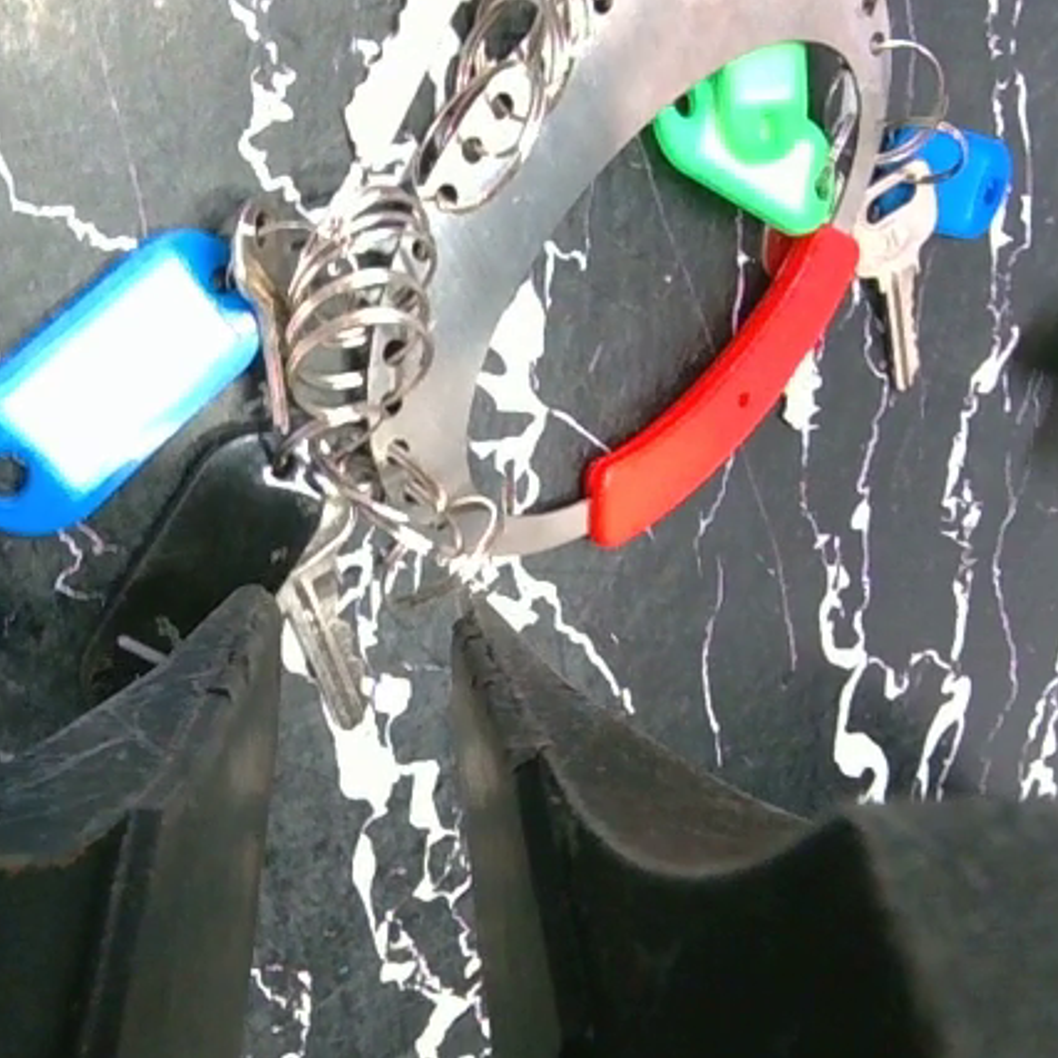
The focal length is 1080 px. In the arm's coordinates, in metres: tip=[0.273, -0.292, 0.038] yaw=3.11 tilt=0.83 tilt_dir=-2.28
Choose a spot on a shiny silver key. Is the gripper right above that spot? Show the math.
Shiny silver key: at (306, 599)
Spot straight below the gripper: (284, 572)
Error right in the picture ≈ 0.004 m
Error up in the picture ≈ -0.006 m
Picture right, in the arm's axes = (cos(yaw), sin(yaw)) = (cos(3.11), sin(3.11)) = (-1.000, 0.032)
Picture up, in the arm's axes = (-sin(yaw), cos(yaw)) = (-0.032, -1.000)
Move = error right × picture right + error up × picture up = 0.004 × (-1.000, 0.032) + (-0.006) × (-0.032, -1.000) = (-0.004, 0.006) m
Goal = tip + move = (0.273, -0.292) + (-0.004, 0.006) = (0.269, -0.286) m
Distance to move = √((-0.004)² + 0.006²) = 0.007 m
Lined up (within 0.02 m)? 0.007 < 0.02, so yes
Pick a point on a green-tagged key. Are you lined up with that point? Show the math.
Green-tagged key: at (736, 135)
Spot straight below the gripper: (284, 572)
Error right in the picture ≈ 0.085 m
Error up in the picture ≈ 0.067 m
Picture right, in the arm's axes = (cos(yaw), sin(yaw)) = (cos(3.11), sin(3.11)) = (-1.000, 0.032)
Picture up, in the arm's axes = (-sin(yaw), cos(yaw)) = (-0.032, -1.000)
Move = error right × picture right + error up × picture up = 0.085 × (-1.000, 0.032) + 0.067 × (-0.032, -1.000) = (-0.087, -0.064) m
Goal = tip + move = (0.273, -0.292) + (-0.087, -0.064) = (0.186, -0.356) m
Distance to move = √((-0.087)² + (-0.064)²) = 0.108 m
Lined up (within 0.02 m)? 0.108 ≥ 0.02, so no
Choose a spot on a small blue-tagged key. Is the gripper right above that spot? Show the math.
Small blue-tagged key: at (70, 413)
Spot straight below the gripper: (284, 572)
Error right in the picture ≈ -0.032 m
Error up in the picture ≈ 0.029 m
Picture right, in the arm's axes = (cos(yaw), sin(yaw)) = (cos(3.11), sin(3.11)) = (-1.000, 0.032)
Picture up, in the arm's axes = (-sin(yaw), cos(yaw)) = (-0.032, -1.000)
Move = error right × picture right + error up × picture up = -0.032 × (-1.000, 0.032) + 0.029 × (-0.032, -1.000) = (0.031, -0.030) m
Goal = tip + move = (0.273, -0.292) + (0.031, -0.030) = (0.304, -0.322) m
Distance to move = √(0.031² + (-0.030)²) = 0.043 m
Lined up (within 0.02 m)? 0.043 ≥ 0.02, so no
